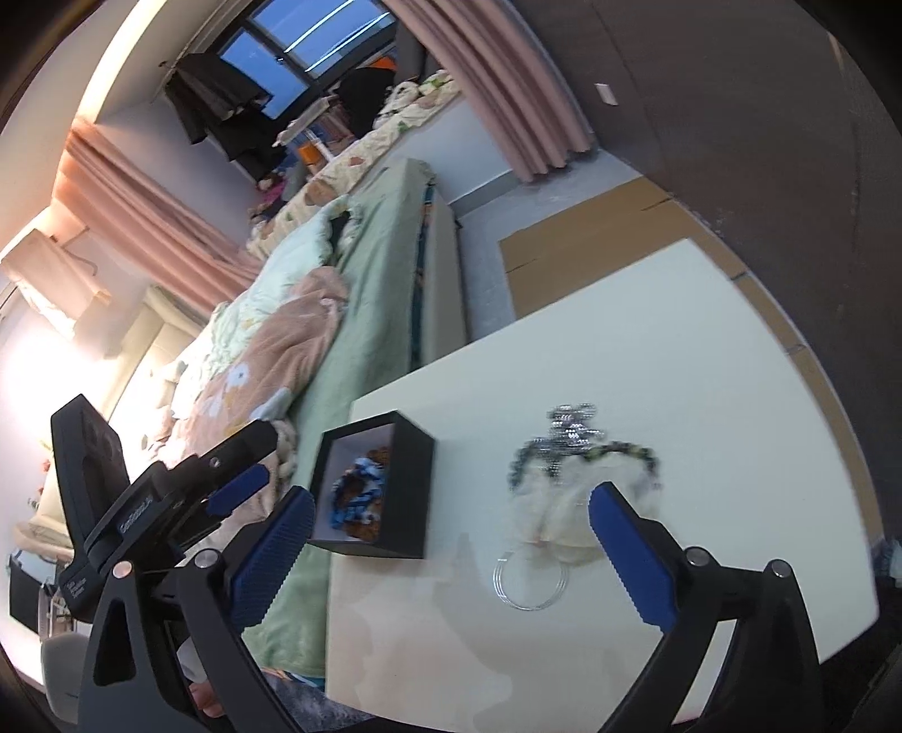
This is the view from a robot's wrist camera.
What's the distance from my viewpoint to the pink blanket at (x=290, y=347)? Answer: 0.61 m
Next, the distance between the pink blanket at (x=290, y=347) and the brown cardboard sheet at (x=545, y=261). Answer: 0.87 m
